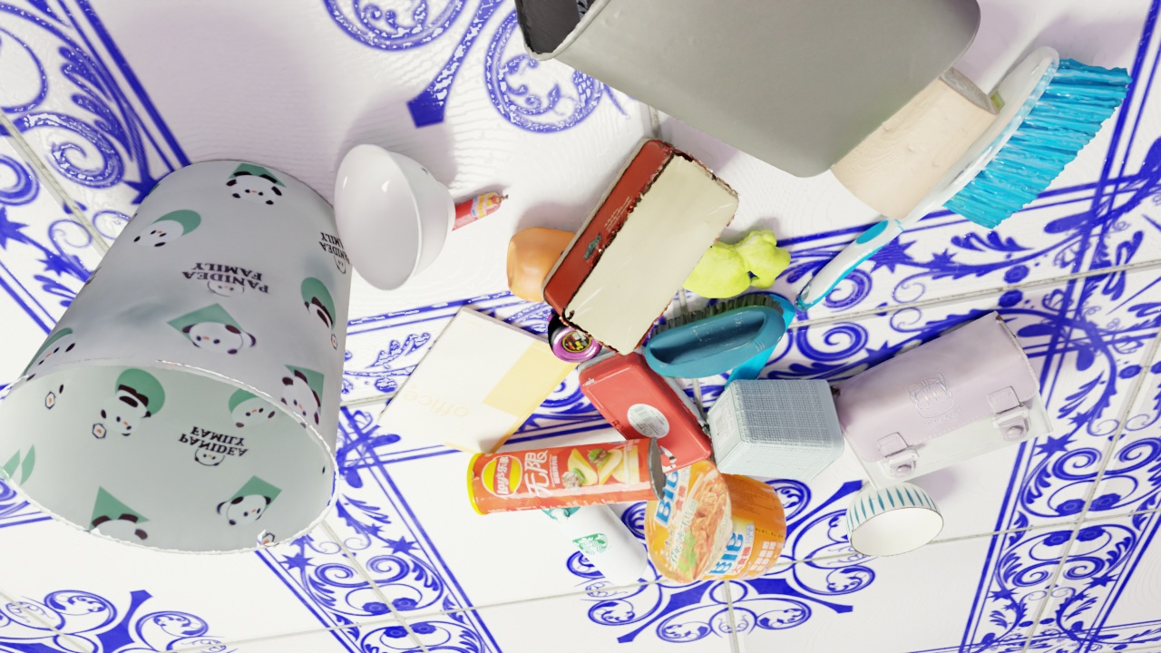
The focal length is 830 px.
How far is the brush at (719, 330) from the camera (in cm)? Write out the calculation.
Edge pixels: (645, 359), (794, 312)
Actual size parallel to the image plane ~ 15.2 cm
Size in the image = sqrt((794 - 645)**2 + (359 - 312)**2) = 156 px
Depth = focal length * actual size / size in the image = 830 * 15.2 / 156 = 80.9 cm
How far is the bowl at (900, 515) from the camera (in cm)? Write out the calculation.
Edge pixels: (845, 521), (943, 521)
Actual size parallel to the image plane ~ 12.5 cm
Size in the image = 943 - 845 = 98 px
Depth = focal length * actual size / size in the image = 830 * 12.5 / 98 = 105.9 cm
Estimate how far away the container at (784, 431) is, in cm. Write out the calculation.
Edge pixels: (709, 431), (841, 431)
Actual size parallel to the image plane ~ 14.1 cm
Size in the image = 841 - 709 = 132 px
Depth = focal length * actual size / size in the image = 830 * 14.1 / 132 = 88.7 cm
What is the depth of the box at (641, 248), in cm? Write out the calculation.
Edge pixels: (701, 162), (580, 330)
Actual size parallel to the image plane ~ 17.1 cm
Size in the image = sqrt((701 - 580)**2 + (330 - 162)**2) = 207 px
Depth = focal length * actual size / size in the image = 830 * 17.1 / 207 = 68.6 cm
